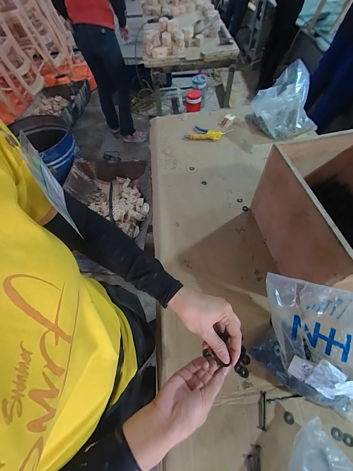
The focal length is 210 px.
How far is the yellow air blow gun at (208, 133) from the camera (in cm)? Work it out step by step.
Edge pixels: (183, 137), (232, 129)
Actual span ≈ 20.3 cm
Span in pixels = √((232 - 183)² + (137 - 129)²) = 50 px
Depth = focal length × actual span / span in pixels = 210 × 20.3 / 50 = 85.3 cm
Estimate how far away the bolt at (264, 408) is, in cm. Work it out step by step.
Edge pixels: (264, 391), (263, 431)
Actual span ≈ 8.0 cm
Span in pixels = √((264 - 263)² + (431 - 391)²) = 40 px
Depth = focal length × actual span / span in pixels = 210 × 8.0 / 40 = 42.0 cm
